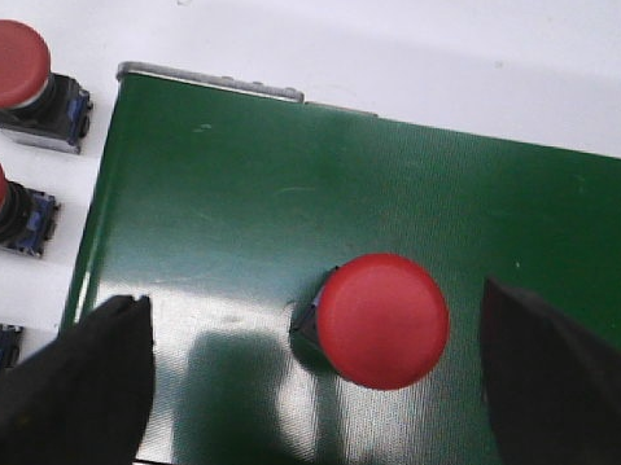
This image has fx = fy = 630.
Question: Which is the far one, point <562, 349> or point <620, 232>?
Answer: Point <620, 232>.

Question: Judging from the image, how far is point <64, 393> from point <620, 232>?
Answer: 9.7 inches.

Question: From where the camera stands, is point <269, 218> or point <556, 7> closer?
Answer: Point <269, 218>.

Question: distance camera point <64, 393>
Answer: 3.3 inches.

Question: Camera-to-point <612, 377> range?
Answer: 3.3 inches.

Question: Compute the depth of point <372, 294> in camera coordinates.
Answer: 6.0 inches.

